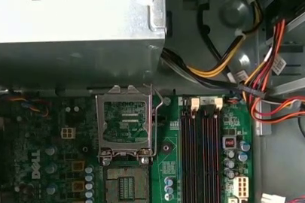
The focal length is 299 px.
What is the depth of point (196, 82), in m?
0.275
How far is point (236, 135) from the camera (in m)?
0.279
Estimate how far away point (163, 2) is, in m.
0.138
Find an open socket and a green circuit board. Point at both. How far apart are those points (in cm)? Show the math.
Open socket: pixel (126, 188), depth ≈ 27.5 cm
Green circuit board: pixel (50, 186), depth ≈ 26.9 cm
Gap across the image ≈ 6.8 cm
Depth gap = 27.5 - 26.9 = 0.6 cm
Straight-line distance = √(gap across the image² + depth gap²) = √(6.8² + 0.6²) = 6.8 cm
